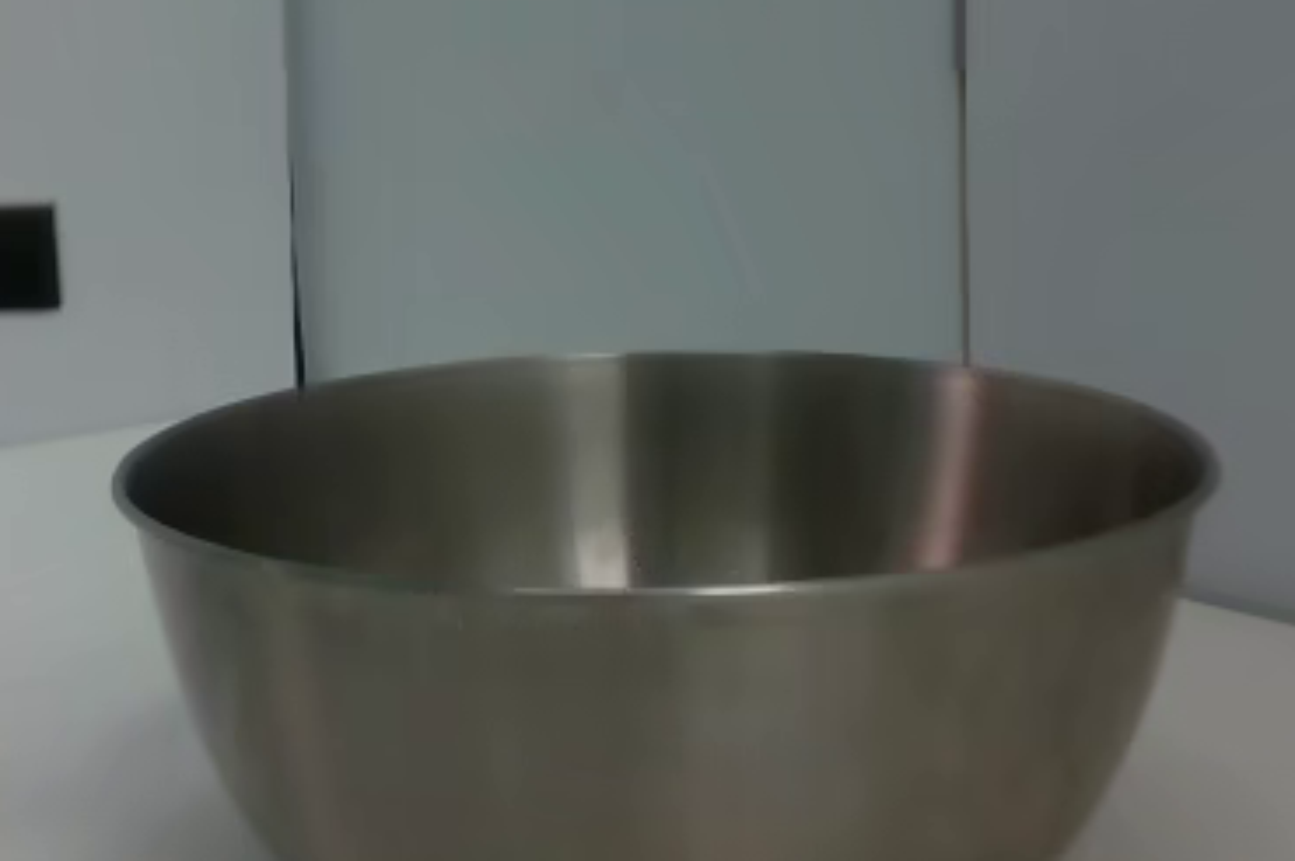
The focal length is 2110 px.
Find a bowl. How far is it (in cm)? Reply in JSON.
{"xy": [670, 659], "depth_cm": 34.5}
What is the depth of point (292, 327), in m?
0.995
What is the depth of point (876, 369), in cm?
51.7
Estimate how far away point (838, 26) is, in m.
0.716
